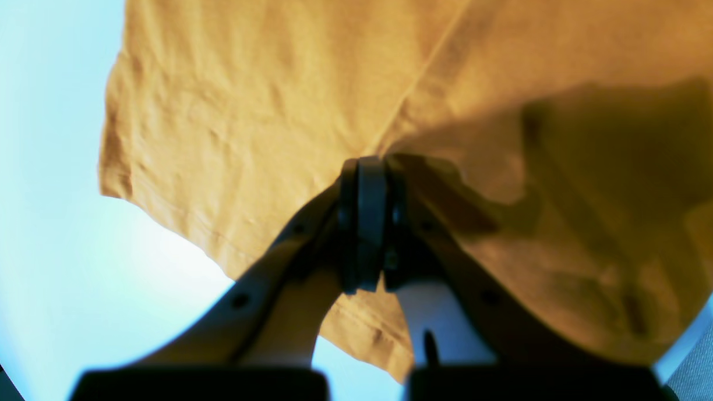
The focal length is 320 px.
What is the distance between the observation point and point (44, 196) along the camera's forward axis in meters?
0.276

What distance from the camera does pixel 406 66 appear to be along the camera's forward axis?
0.114 meters

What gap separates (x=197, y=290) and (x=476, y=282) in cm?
21.0

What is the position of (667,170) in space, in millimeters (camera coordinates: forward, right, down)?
(89, 92, -9)

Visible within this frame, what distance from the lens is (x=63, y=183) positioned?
25.3 cm

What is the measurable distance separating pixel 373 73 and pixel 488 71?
41mm

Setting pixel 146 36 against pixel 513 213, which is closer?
pixel 513 213

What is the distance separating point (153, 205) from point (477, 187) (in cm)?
20.0

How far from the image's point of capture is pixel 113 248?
0.255 meters

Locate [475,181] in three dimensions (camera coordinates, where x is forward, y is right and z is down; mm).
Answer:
(116, 44, -7)

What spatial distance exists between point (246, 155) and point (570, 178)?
0.461 ft

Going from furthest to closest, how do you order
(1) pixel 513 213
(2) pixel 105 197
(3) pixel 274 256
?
(2) pixel 105 197 → (1) pixel 513 213 → (3) pixel 274 256

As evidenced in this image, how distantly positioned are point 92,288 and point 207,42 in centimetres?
28.0

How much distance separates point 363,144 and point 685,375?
143 millimetres

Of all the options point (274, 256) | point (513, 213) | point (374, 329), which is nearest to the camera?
point (274, 256)

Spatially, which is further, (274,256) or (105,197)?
(105,197)

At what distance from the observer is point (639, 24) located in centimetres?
8.2

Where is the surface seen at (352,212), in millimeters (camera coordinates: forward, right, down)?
(94, -1, 4)

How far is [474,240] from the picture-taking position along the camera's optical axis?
122 millimetres

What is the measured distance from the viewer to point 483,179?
4.50 inches

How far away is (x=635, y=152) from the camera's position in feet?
0.300

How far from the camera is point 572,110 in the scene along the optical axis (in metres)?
0.096

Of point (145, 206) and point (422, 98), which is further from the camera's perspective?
point (145, 206)
